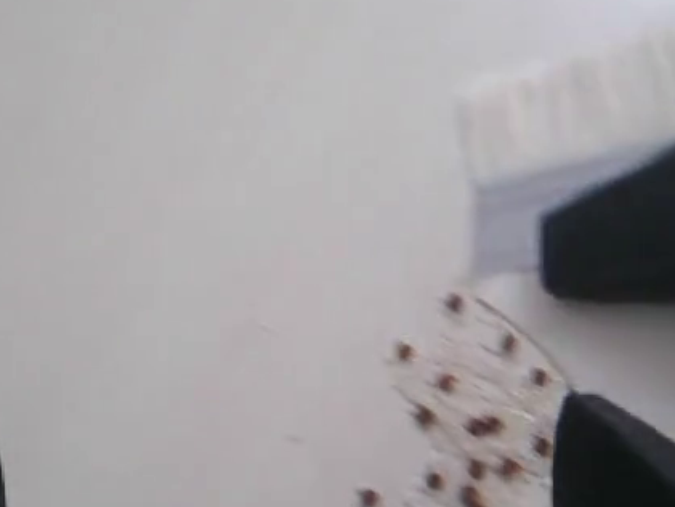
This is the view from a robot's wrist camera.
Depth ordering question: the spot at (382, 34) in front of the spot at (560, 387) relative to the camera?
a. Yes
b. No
b
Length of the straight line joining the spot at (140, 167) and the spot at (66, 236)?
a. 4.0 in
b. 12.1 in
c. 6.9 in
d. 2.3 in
d
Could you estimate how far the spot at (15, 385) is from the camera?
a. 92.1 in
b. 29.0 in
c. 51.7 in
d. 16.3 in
d
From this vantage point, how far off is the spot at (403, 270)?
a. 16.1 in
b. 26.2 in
a
